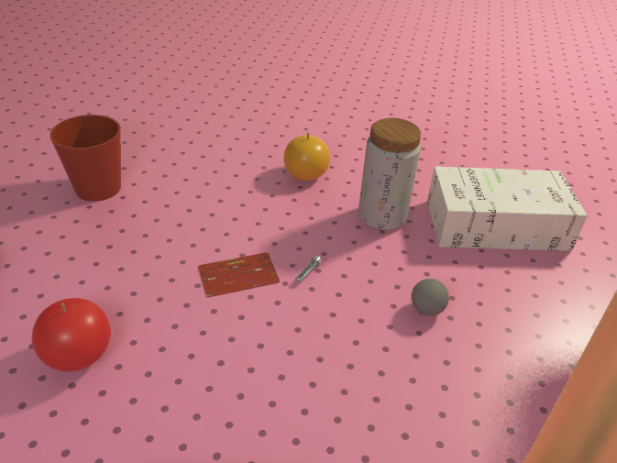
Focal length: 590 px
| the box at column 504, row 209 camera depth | 28 inches |
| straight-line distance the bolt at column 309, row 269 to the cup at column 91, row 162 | 12 inches |
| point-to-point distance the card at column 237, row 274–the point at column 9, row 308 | 10 inches |
